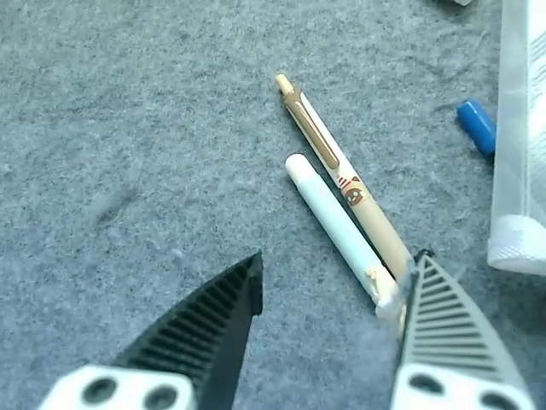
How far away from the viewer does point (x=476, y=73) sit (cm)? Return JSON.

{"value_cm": 18.2}

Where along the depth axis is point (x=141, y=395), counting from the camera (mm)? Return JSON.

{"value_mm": 70}

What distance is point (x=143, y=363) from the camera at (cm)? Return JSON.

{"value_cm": 8.1}

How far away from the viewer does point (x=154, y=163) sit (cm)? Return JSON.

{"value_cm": 20.3}

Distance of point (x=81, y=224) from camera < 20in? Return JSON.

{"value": true}

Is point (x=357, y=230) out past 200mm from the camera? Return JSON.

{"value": false}

